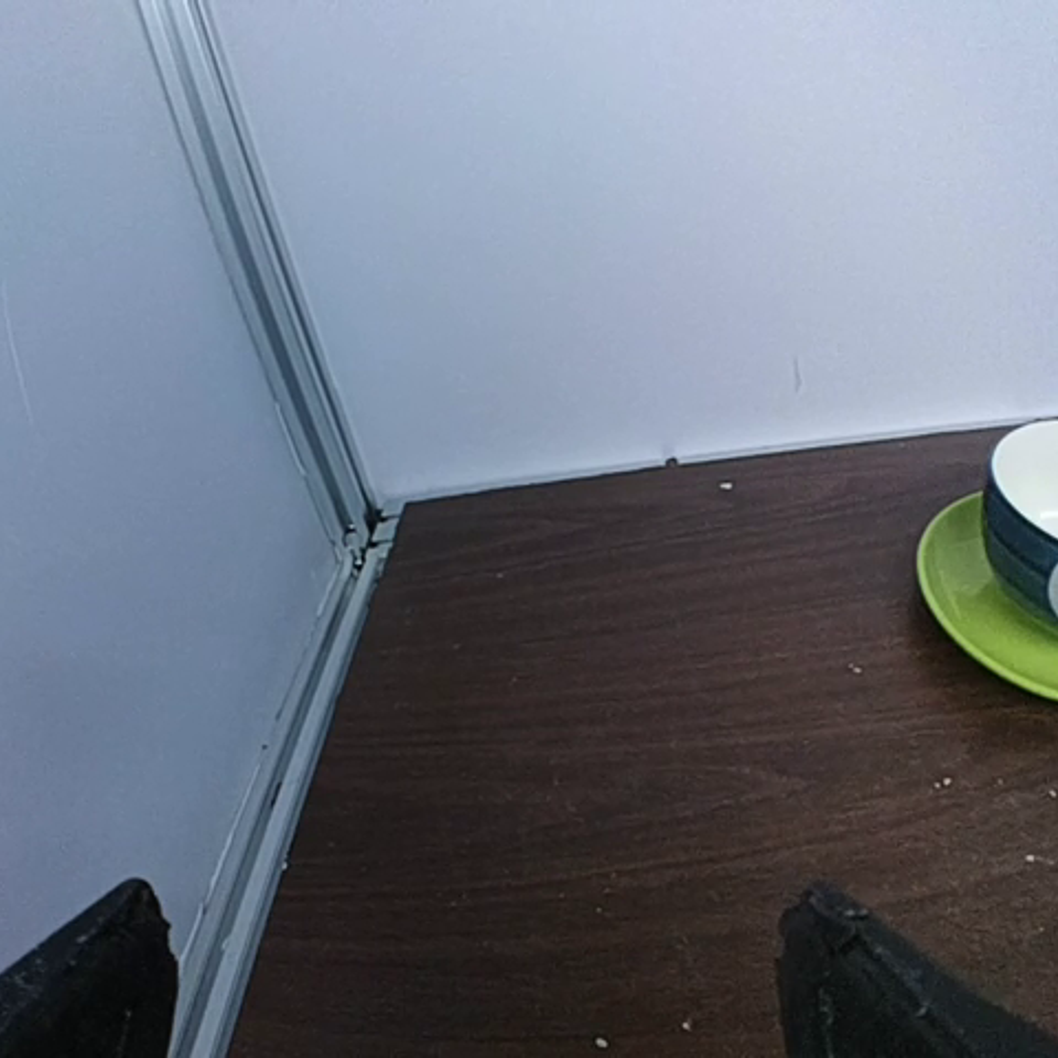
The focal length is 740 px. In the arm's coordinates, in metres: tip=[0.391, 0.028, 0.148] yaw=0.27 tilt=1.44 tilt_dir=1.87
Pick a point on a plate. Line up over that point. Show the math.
Plate: at (1054, 666)
Going straight down, the gripper lands: below the picture
Gap right in the picture ≈ 0.212 m
Gap up in the picture ≈ 0.124 m
Picture right, in the arm's axes = (cos(yaw), sin(yaw)) = (cos(0.27), sin(0.27)) = (0.964, 0.267)
Picture up, in the arm's axes = (-sin(yaw), cos(yaw)) = (-0.267, 0.964)
Move = gap right · picture right + gap up · picture up = 0.212 · (0.964, 0.267) + 0.124 · (-0.267, 0.964) = (0.171, 0.176) m
Target = tip + move = (0.391, 0.028) + (0.171, 0.176) = (0.562, 0.204) m
Distance to move = √(0.171² + 0.176²) = 0.245 m
Already lined up (within 0.02 m)? 0.245 ≥ 0.02, so no
